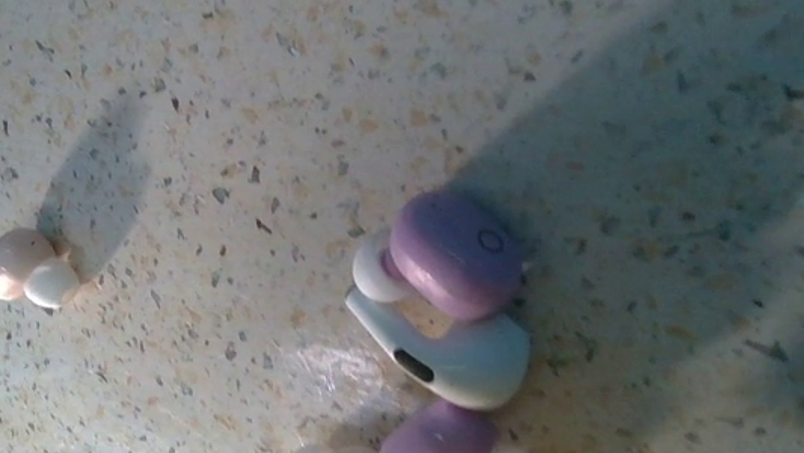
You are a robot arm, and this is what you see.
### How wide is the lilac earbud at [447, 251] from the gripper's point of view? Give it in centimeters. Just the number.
1.7

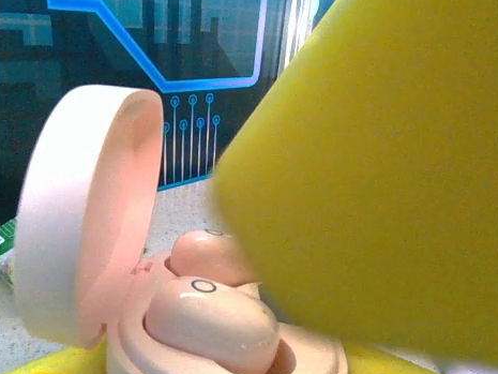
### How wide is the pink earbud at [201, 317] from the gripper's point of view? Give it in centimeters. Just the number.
1.1

